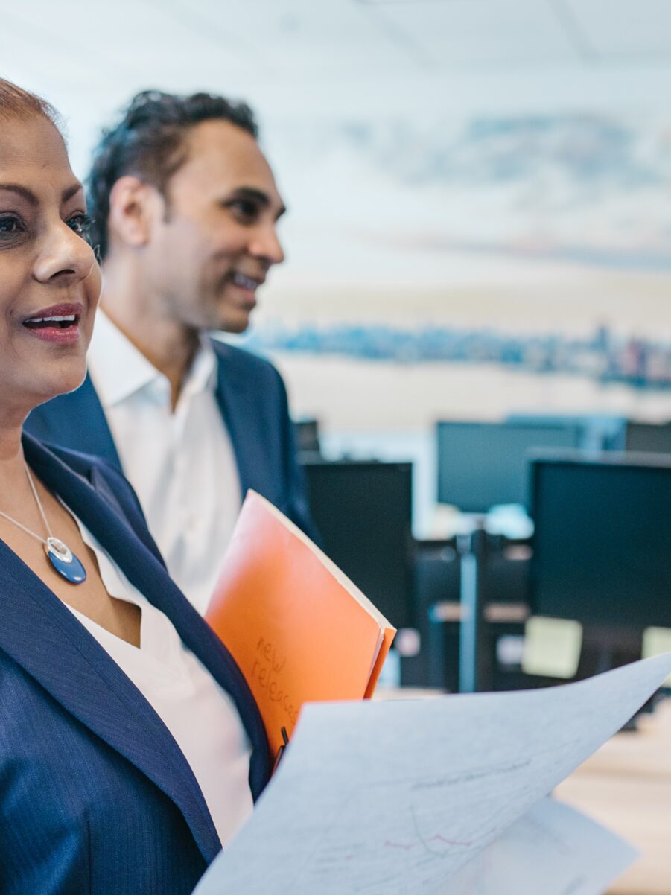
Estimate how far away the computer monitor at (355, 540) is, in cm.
328.7
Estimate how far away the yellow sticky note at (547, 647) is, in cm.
271.9
